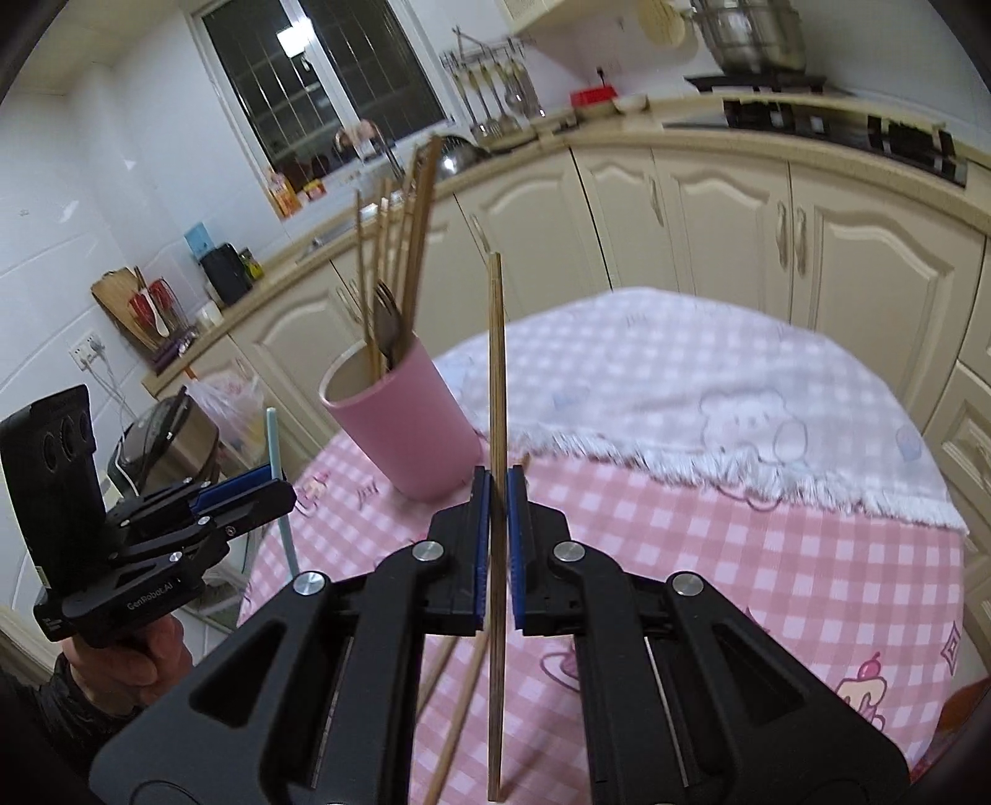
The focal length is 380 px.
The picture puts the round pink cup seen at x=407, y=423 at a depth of 24.2 cm.
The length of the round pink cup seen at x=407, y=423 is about 13.4 cm.
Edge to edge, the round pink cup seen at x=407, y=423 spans 7.5 cm.
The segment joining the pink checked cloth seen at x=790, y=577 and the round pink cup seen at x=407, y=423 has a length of 25.0 cm.
